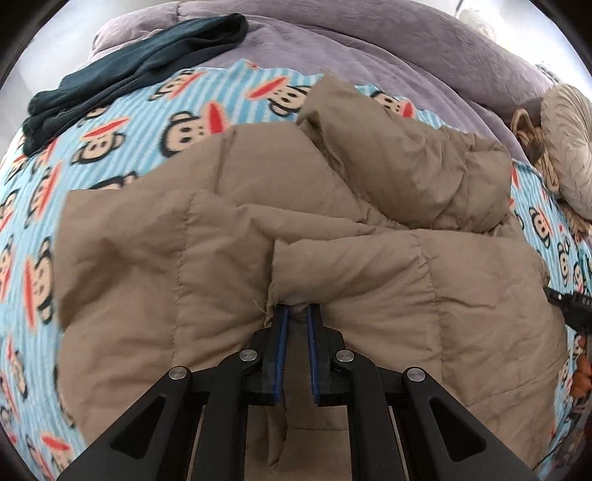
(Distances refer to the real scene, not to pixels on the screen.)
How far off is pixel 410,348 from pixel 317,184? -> Roughly 11.3cm.
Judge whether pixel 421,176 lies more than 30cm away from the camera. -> No.
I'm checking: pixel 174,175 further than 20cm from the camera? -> No.
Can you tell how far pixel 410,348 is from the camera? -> Roughly 10.7cm.
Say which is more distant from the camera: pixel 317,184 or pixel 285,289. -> Pixel 317,184.
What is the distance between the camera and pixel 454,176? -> Roughly 15.8cm.
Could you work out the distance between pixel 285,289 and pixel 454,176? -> Roughly 17.3cm.
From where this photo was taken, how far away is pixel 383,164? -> Roughly 14.7cm.
